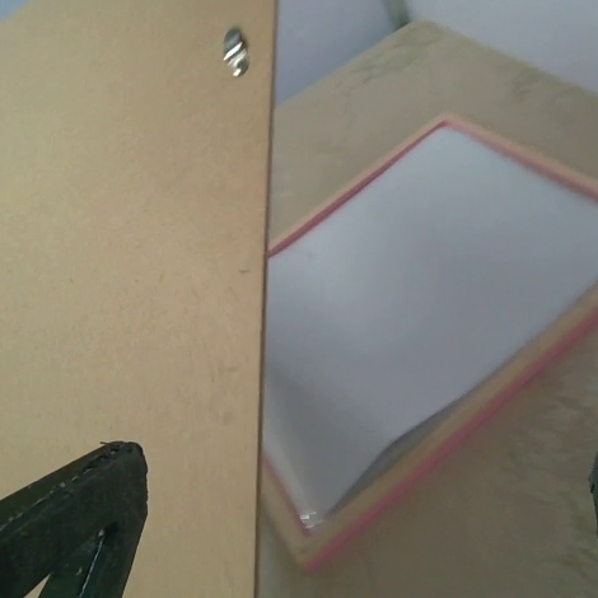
fingertip distance (the white sheet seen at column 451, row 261)	44 centimeters.
